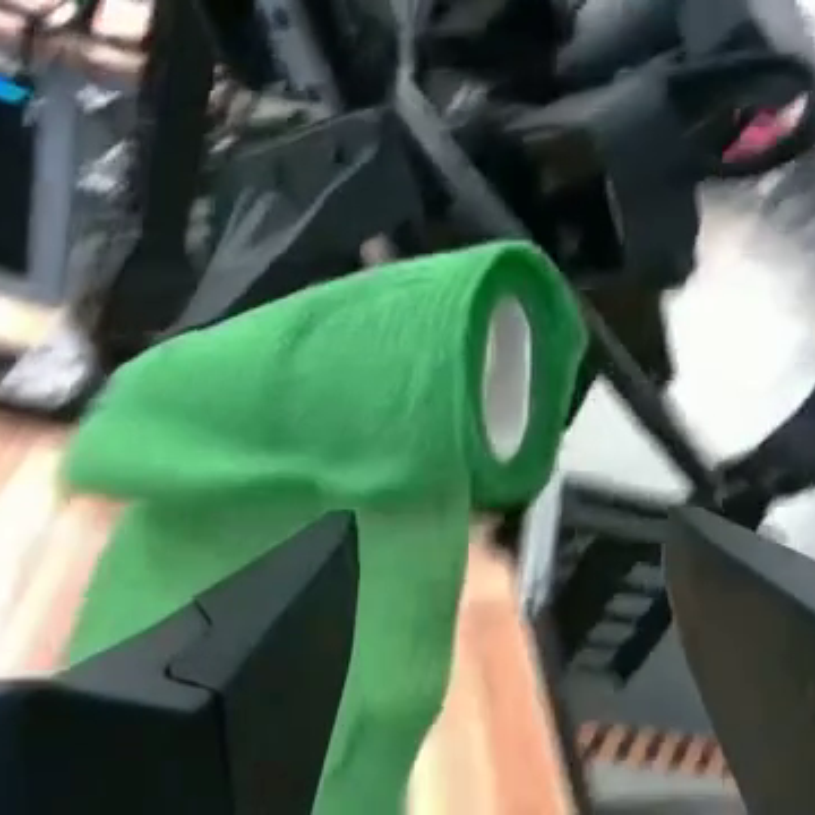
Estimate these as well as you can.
Input: What's the range from the camera to the roll (cm)? Round it. Digits only.
Output: 12
Input: Right or left: which way to slide the gripper toward the roll?
Output: left
